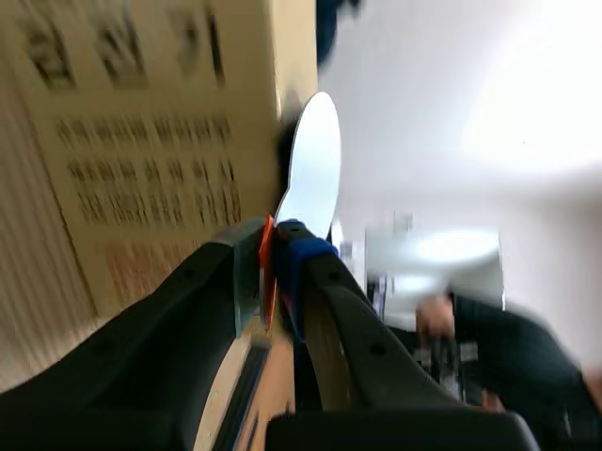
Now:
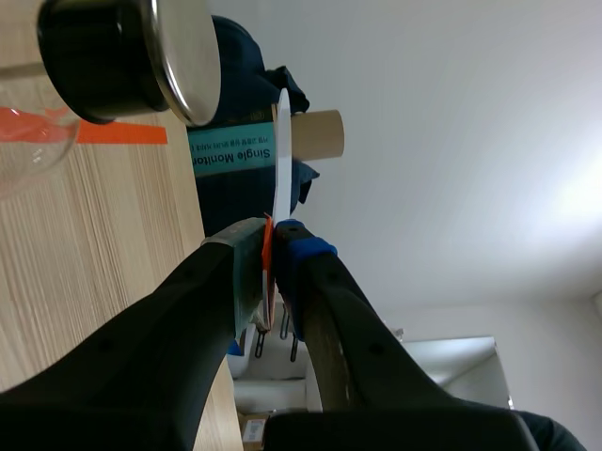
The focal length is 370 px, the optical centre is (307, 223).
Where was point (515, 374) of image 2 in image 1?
[513, 268]
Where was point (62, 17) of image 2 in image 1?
out of view
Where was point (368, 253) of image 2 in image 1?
[394, 129]
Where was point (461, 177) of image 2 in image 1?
[511, 42]
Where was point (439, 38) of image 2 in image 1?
out of view
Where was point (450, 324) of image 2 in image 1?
[459, 217]
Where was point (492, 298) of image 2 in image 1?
[507, 195]
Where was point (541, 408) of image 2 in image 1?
[530, 298]
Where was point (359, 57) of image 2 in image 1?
out of view
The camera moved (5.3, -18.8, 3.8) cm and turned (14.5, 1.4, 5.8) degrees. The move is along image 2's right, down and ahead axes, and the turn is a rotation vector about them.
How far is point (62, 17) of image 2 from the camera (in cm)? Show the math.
Same point in image 1: out of view, so can't triangulate
Depth ≈ 10.4 cm
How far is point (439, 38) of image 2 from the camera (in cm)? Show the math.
Same point in image 1: out of view, so can't triangulate
Depth ≈ 95.3 cm
